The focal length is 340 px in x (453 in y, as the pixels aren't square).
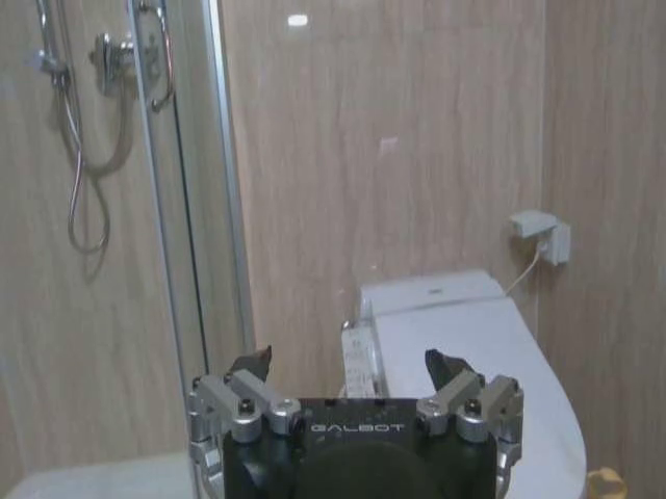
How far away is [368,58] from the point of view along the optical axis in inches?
43.26

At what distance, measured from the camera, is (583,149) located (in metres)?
1.004

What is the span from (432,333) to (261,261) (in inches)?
23.60

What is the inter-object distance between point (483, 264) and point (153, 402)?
3.993 ft

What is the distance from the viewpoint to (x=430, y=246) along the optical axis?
1.191 m

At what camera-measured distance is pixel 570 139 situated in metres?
1.052

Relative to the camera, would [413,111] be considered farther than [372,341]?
Yes

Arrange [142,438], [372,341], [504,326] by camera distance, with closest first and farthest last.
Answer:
[504,326] < [372,341] < [142,438]

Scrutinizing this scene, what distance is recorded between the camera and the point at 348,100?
3.583 ft

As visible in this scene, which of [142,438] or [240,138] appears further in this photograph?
[142,438]

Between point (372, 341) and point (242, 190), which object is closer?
point (372, 341)

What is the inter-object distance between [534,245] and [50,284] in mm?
1653

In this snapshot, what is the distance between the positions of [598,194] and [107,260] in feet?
4.977

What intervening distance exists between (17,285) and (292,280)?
886 millimetres

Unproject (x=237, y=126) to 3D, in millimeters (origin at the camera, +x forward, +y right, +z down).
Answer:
(1085, -322, -312)

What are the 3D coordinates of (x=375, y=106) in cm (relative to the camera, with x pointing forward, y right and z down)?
(110.0, 12.1, -36.5)

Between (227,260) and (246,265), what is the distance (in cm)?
6.4

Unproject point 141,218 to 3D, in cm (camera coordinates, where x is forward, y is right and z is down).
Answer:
(109.5, -64.1, -9.1)

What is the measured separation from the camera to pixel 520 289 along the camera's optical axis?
1237mm

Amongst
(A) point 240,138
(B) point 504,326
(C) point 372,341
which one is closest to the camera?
(B) point 504,326

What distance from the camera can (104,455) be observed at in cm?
117.1

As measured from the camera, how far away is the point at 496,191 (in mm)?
1176

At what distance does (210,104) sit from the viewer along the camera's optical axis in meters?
1.046
